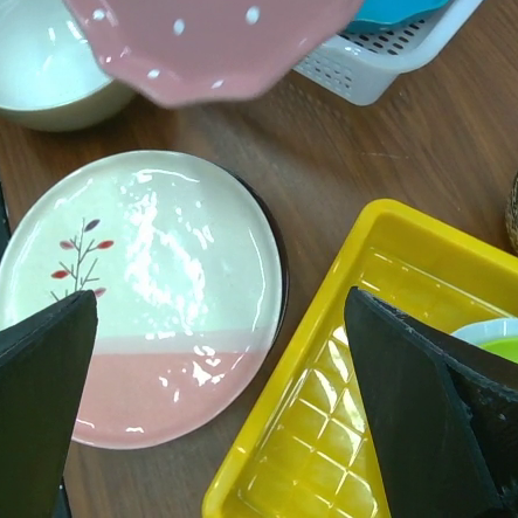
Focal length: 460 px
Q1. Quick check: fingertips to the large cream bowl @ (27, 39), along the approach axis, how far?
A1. approx. 34.4 cm

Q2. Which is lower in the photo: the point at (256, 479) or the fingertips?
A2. the point at (256, 479)

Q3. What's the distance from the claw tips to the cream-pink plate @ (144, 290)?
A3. approx. 17.9 cm

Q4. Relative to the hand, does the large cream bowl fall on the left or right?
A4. left

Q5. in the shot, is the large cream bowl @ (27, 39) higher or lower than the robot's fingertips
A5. higher

